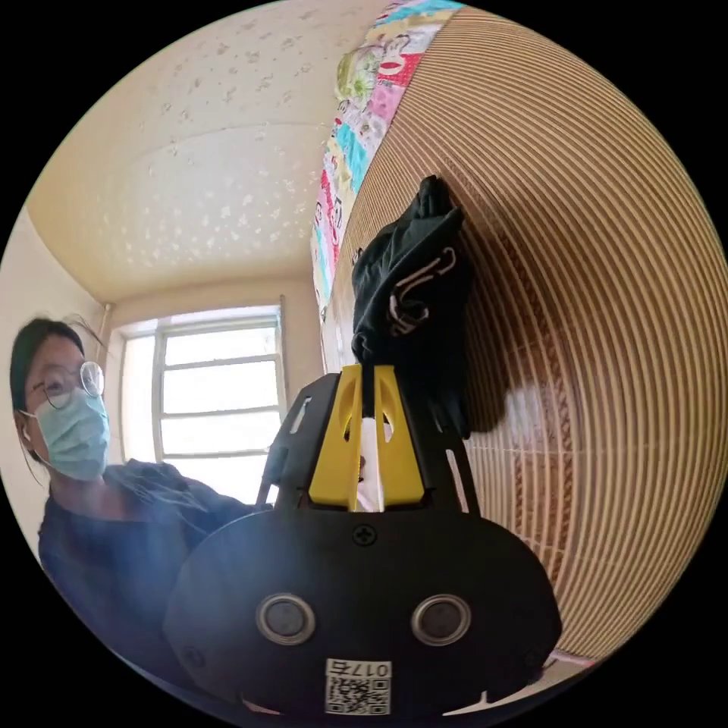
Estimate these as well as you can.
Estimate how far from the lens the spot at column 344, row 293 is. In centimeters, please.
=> It's roughly 66.7 centimeters from the lens.
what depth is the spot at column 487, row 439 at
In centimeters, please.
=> Close to 18.0 centimeters.
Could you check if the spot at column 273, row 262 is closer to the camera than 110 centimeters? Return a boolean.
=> false
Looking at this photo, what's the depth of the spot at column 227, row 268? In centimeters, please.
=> Looks like 143.0 centimeters.
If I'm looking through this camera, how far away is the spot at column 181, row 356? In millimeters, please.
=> About 1539 millimeters from the camera.
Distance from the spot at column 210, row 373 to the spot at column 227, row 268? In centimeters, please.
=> Roughly 90.8 centimeters in a straight line.
